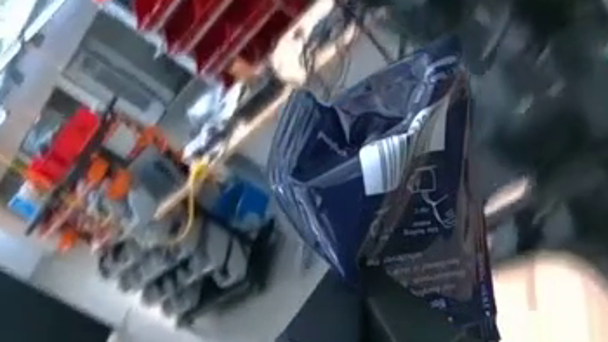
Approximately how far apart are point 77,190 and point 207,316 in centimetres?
124.6

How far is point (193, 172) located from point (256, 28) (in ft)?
8.567

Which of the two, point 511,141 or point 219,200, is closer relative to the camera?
point 511,141

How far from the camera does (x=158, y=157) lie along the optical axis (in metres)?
2.698

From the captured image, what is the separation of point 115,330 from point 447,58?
521.6 centimetres

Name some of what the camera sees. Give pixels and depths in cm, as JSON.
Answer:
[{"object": "dark blue sachet", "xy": [405, 207], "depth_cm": 10.3}]

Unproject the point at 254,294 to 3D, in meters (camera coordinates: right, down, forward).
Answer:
(-0.292, 0.729, 3.292)

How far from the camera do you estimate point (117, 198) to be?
9.552 ft

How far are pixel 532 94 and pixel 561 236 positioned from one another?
74 mm

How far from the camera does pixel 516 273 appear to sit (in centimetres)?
62.9

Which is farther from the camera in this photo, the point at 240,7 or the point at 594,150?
the point at 240,7

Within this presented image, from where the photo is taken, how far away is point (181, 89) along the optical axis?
208.85 inches

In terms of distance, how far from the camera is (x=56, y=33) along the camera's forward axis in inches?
197.43

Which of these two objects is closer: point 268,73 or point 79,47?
point 268,73

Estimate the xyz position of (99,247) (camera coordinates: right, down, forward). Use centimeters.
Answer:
(-121.9, 45.9, 334.3)

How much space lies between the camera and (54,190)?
2.986 metres

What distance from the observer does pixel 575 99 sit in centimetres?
24.7

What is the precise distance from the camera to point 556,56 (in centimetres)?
26.1
